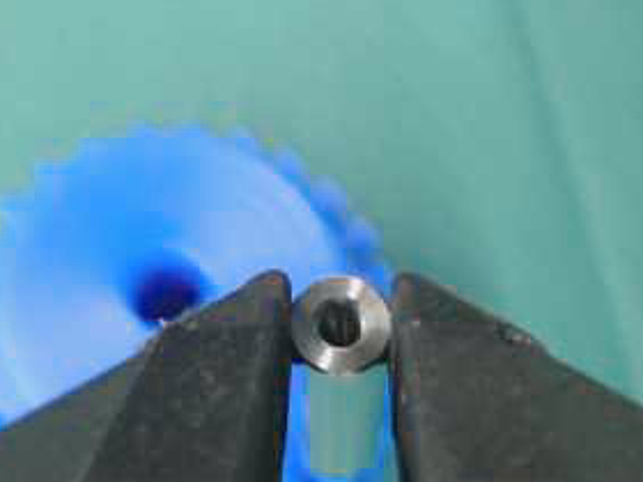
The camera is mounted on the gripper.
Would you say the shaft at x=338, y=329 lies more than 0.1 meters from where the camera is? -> Yes.
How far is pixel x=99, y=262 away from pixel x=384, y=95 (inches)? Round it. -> Somewhere around 4 inches.
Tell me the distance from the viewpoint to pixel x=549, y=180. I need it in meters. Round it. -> Depth: 0.31 meters.
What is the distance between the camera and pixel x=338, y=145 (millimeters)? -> The depth is 312 millimeters.
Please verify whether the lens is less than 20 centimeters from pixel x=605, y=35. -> No.
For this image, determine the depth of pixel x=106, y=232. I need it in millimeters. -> I'd estimate 255 millimeters.
